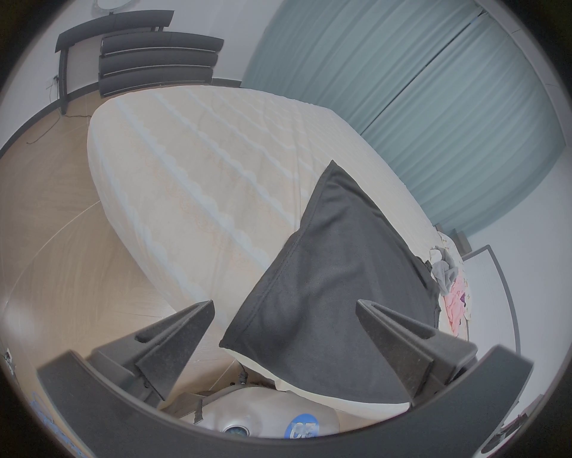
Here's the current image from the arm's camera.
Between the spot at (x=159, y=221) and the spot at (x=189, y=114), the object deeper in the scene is the spot at (x=189, y=114).
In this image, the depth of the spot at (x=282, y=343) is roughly 137 millimeters.
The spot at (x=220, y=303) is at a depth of 133 millimeters.
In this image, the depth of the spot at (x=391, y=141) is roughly 1181 millimeters.
